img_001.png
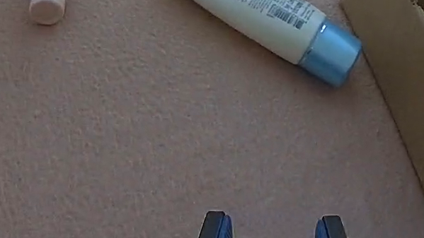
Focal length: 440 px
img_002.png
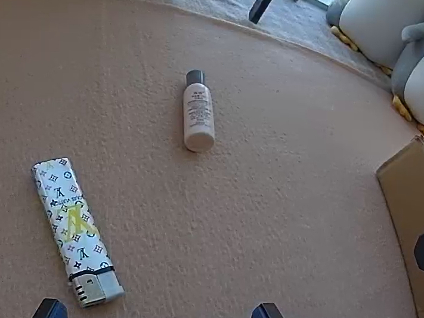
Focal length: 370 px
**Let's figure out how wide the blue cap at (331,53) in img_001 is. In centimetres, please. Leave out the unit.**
3.0

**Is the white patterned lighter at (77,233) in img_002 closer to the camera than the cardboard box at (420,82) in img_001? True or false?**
true

